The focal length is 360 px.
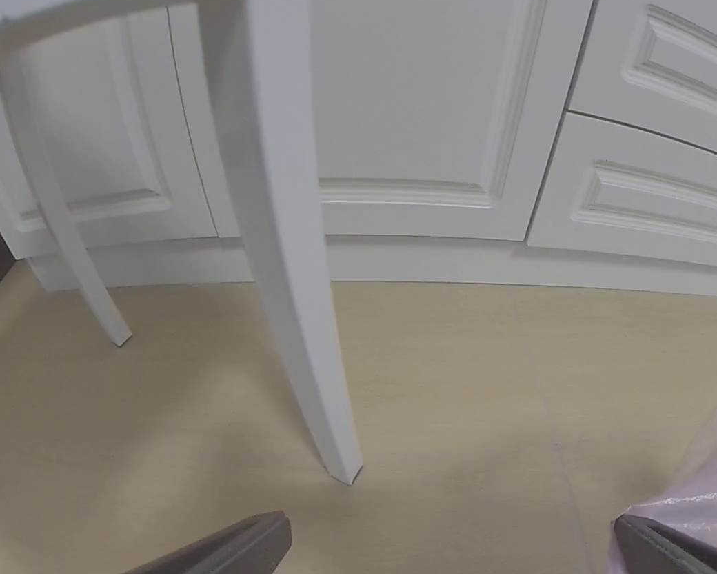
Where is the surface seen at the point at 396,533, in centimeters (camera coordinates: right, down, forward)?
(2.4, 21.3, 26.7)

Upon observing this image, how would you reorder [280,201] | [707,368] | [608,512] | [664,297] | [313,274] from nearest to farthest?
[280,201] < [313,274] < [608,512] < [707,368] < [664,297]

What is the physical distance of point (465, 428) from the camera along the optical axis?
13.35 inches

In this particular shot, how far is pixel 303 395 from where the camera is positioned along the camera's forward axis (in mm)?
215

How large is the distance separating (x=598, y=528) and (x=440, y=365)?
248mm

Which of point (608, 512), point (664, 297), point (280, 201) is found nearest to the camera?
point (280, 201)

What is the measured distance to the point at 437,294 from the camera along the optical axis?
497mm

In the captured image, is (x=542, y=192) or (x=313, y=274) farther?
(x=542, y=192)

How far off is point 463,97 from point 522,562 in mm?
449

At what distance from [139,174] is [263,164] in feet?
1.29

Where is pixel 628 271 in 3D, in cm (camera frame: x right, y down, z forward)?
(41.4, -3.8, 45.8)

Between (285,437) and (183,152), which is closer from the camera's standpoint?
(285,437)

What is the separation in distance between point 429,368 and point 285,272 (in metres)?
0.30

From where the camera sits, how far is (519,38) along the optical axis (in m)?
0.29

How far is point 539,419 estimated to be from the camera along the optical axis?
336 millimetres

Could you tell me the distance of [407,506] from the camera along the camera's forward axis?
0.933ft

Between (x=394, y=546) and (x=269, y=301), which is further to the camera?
(x=394, y=546)

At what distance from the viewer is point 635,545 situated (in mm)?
56

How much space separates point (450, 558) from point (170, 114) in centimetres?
51.6

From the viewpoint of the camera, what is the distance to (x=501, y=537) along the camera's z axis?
0.25 m

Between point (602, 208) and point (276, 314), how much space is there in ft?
1.41

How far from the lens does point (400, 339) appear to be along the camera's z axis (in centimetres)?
44.0

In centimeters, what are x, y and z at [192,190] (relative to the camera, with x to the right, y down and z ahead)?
(-20.3, -11.8, 43.0)
